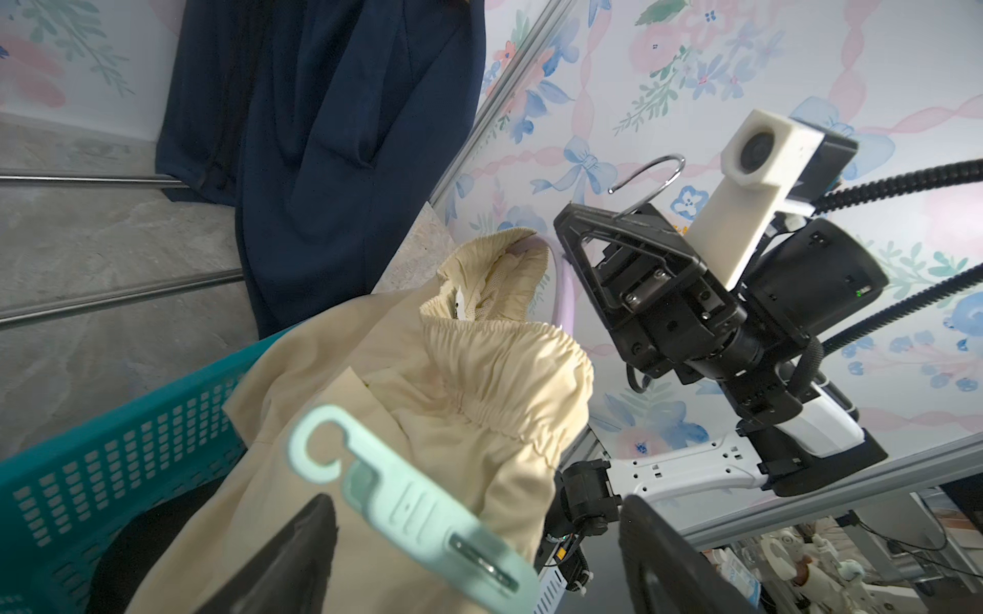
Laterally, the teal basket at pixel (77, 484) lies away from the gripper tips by 28.6cm left.
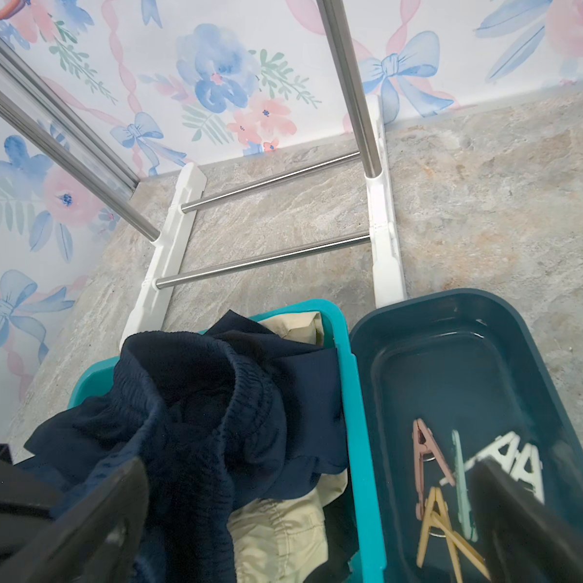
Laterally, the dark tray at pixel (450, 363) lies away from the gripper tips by 14.3cm right.
